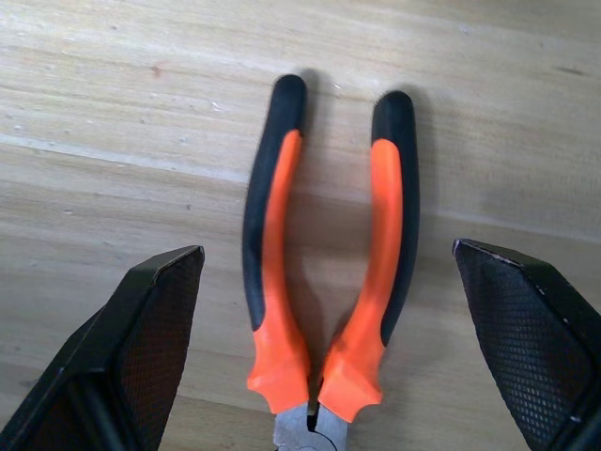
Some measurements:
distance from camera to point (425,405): 0.137 m
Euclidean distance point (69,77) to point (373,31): 0.113 m
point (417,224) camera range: 0.120 m
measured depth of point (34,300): 0.140 m
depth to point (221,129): 0.135 m
